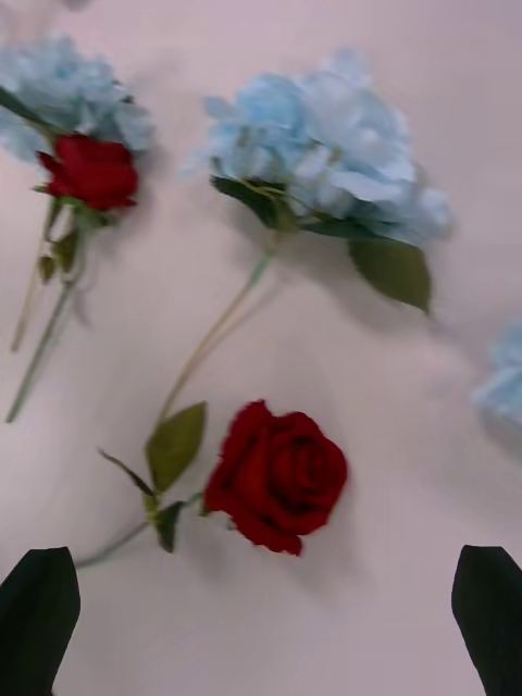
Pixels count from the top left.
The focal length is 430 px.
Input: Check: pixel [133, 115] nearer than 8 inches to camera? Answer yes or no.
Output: no
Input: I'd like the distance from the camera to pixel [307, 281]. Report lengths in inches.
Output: I'd estimate 12.3 inches.
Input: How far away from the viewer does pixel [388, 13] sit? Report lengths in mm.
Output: I'd say 318 millimetres.
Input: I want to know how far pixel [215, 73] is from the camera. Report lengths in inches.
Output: Its depth is about 15.8 inches.
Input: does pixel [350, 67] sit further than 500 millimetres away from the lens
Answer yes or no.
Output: no
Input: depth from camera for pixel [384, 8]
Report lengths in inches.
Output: Somewhere near 12.6 inches.
